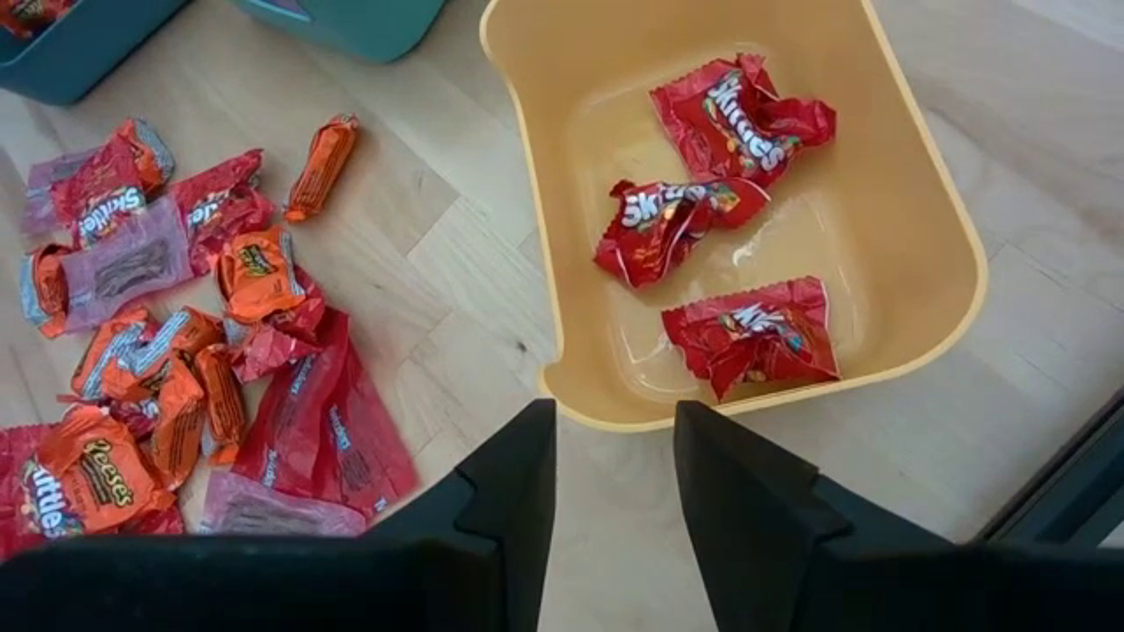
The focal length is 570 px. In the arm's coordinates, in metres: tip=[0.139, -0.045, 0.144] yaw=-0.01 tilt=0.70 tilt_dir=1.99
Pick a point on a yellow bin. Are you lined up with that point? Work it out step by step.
Yellow bin: at (914, 193)
Going straight down, the gripper lands at: (704, 448)
Gap right in the image ~ 0.081 m
Gap up in the image ~ 0.081 m
Image right, in the arm's axes = (cos(yaw), sin(yaw)) = (cos(-0.01), sin(-0.01)) = (1.000, -0.010)
Image up, in the arm's axes = (-sin(yaw), cos(yaw)) = (0.010, 1.000)
Move = gap right * image right + gap up * image up = 0.081 * (1.000, -0.010) + 0.081 * (0.010, 1.000) = (0.082, 0.080) m
Goal = tip + move = (0.139, -0.045) + (0.082, 0.080) = (0.221, 0.035) m
Distance to move = sqrt(0.082**2 + 0.080**2) = 0.115 m
Lined up (within 0.02 m)? 0.115 >= 0.02, so no
